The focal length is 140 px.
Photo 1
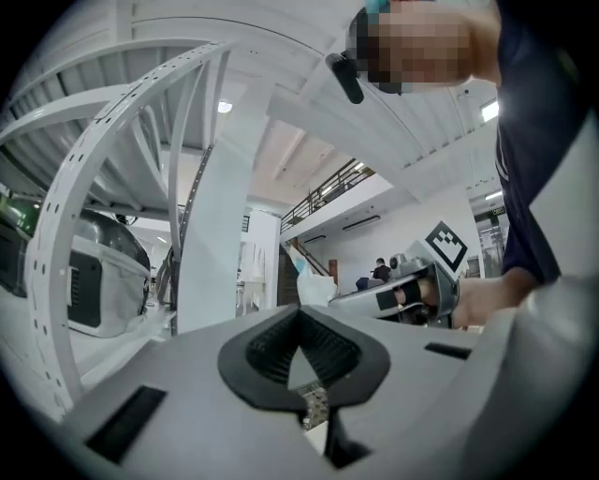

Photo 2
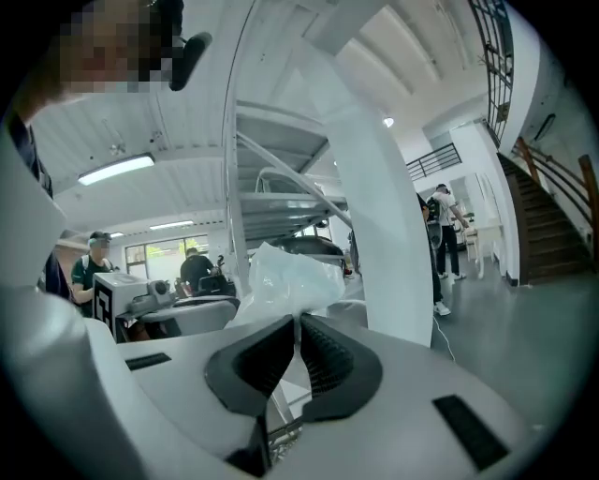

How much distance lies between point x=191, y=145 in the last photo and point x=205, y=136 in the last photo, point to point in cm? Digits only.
25
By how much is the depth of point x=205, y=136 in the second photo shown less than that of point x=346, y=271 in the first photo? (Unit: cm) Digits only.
293
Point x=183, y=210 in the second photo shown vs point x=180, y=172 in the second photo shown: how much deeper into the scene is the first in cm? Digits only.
93
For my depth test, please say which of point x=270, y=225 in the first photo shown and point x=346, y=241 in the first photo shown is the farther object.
point x=346, y=241 in the first photo shown
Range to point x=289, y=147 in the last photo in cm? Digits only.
76
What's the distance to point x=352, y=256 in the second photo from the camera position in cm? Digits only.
69
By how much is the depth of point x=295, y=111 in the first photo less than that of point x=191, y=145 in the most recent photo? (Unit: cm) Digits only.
31
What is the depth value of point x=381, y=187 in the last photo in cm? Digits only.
42
